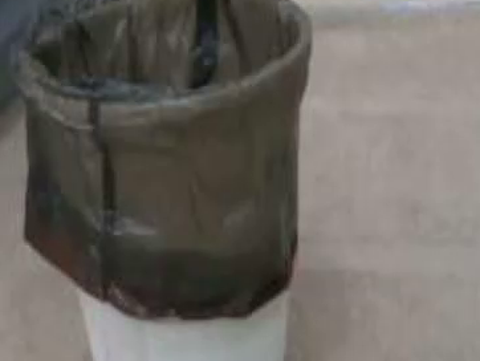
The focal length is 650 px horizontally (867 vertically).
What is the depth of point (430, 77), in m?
1.148
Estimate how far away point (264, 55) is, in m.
0.617
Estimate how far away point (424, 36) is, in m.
1.304
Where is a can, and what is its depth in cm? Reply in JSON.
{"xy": [166, 195], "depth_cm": 47.1}
